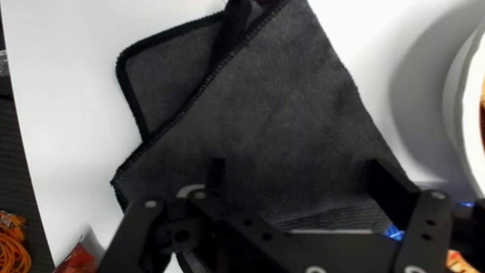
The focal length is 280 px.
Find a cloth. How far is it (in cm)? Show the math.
Pixel: (262, 108)
Edges: (130, 107), (371, 118)
Apparent size = sqrt((371 - 130)**2 + (118 - 107)**2) = 241 px
Actual size ~ 14.8 cm
Distance = focal length * actual size / apparent size = 280 * 14.8 / 241 = 17.2 cm
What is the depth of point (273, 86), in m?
0.158
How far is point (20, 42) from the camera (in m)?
0.178
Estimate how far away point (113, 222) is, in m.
0.196
